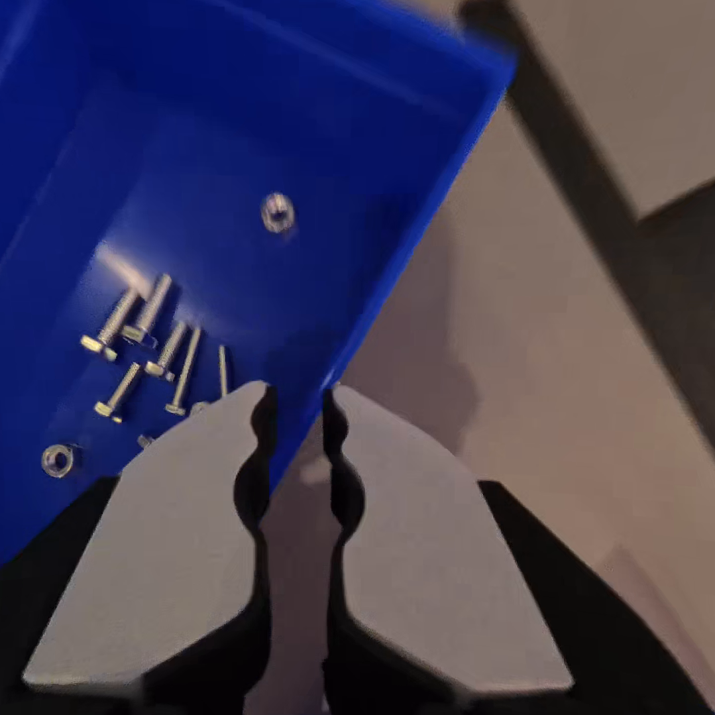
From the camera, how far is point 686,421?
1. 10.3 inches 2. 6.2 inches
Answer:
1.
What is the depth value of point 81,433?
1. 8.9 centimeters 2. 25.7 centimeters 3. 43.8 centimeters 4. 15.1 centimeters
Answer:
2.
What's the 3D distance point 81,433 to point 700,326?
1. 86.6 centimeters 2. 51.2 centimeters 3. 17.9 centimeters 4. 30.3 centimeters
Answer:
4.
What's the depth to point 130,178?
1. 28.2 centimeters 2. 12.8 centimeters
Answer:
1.
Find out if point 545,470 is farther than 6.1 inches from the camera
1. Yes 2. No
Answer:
1.
